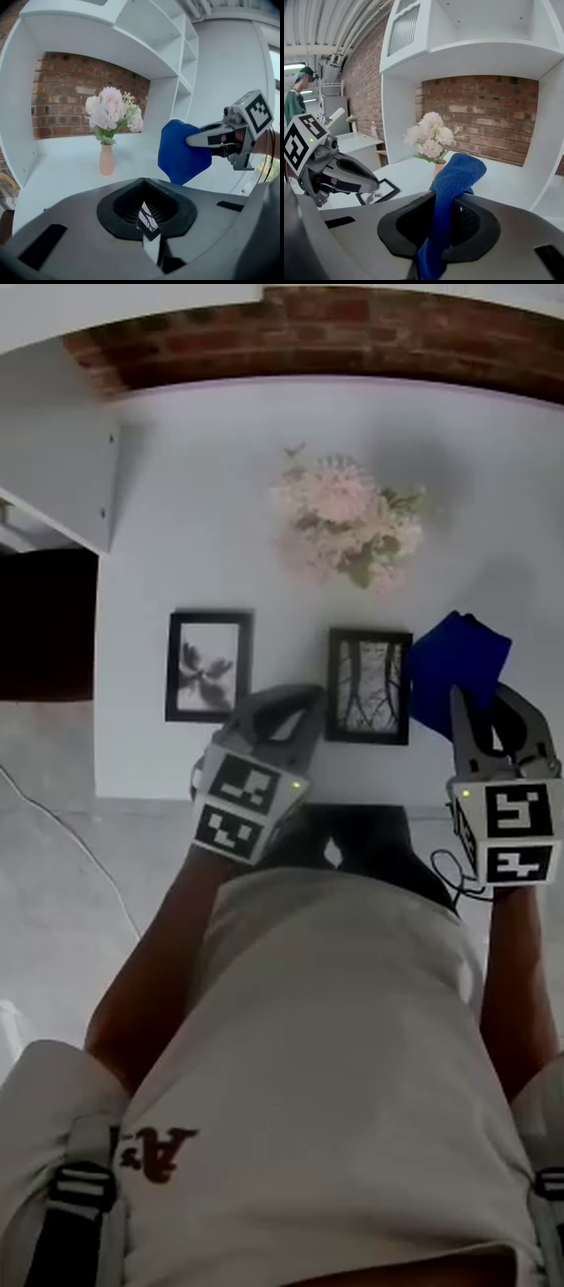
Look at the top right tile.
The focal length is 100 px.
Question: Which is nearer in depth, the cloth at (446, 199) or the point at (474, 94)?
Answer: the cloth at (446, 199)

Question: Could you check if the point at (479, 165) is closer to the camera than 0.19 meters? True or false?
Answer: true

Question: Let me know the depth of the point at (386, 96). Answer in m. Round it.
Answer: 0.48 meters

